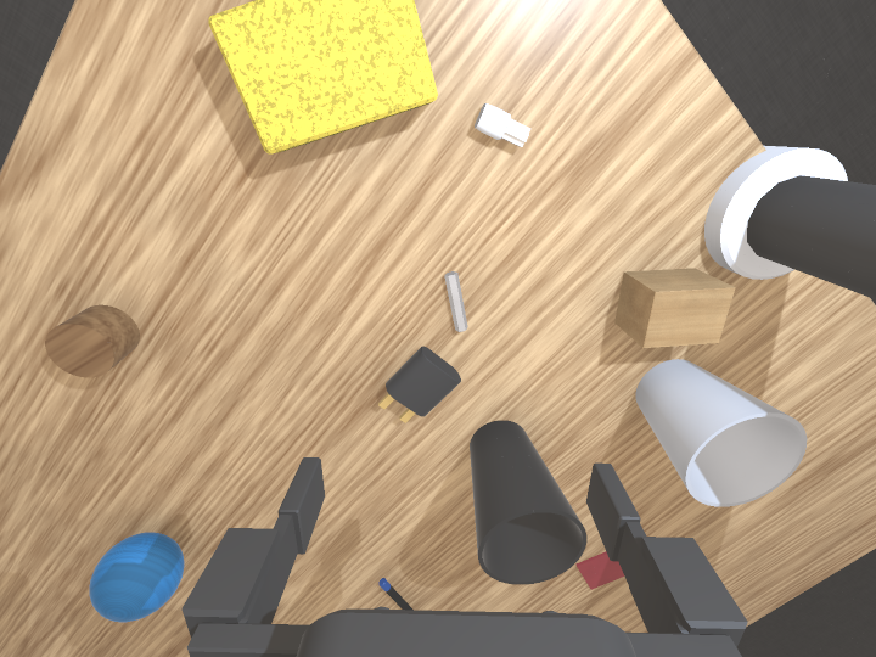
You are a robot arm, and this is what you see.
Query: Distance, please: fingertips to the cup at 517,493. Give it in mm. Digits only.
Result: 157
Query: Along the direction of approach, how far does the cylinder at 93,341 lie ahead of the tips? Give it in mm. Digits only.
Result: 128
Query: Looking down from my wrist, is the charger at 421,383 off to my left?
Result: Yes
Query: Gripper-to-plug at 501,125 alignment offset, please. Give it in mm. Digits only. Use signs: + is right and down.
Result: (30, -122)
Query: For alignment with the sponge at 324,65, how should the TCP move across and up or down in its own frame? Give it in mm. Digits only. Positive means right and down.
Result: (-67, -149)
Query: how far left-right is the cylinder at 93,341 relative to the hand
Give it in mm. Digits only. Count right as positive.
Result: -230
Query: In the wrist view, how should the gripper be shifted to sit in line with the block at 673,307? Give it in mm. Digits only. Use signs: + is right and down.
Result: (151, -10)
